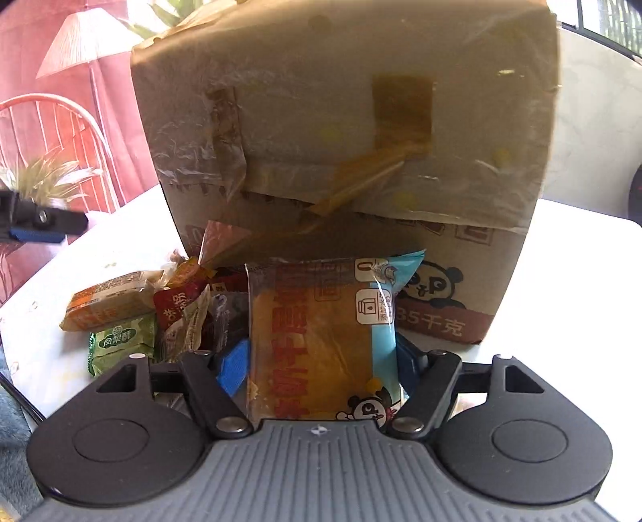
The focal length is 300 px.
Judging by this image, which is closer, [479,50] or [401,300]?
[479,50]

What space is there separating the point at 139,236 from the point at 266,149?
30.3 centimetres

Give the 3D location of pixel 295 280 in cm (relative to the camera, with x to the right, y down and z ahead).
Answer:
(-1.1, 0.6, 12.9)

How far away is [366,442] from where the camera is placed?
0.051m

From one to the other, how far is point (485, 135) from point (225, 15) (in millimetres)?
148

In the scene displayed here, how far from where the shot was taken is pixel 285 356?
0.375 ft

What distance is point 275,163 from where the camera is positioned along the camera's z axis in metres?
0.169

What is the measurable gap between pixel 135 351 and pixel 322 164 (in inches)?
7.66

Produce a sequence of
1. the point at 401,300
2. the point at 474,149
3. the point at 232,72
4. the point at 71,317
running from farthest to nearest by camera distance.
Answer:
the point at 71,317
the point at 401,300
the point at 232,72
the point at 474,149

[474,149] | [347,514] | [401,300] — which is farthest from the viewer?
[401,300]

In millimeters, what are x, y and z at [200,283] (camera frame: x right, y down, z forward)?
(-105, 15, 248)

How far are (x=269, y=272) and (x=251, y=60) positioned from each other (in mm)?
114

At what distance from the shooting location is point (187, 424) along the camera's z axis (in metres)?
0.054

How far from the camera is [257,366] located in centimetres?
11.4

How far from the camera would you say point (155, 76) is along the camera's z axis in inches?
6.47

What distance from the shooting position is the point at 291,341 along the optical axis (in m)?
0.117

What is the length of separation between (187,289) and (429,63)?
0.237 metres

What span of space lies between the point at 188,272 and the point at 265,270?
0.545 ft

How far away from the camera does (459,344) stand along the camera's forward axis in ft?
0.631

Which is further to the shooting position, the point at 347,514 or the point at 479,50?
the point at 479,50

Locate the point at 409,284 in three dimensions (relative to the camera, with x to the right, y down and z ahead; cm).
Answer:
(5.6, 1.1, 18.2)

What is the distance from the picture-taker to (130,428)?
0.048 m

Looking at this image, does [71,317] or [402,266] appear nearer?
[402,266]
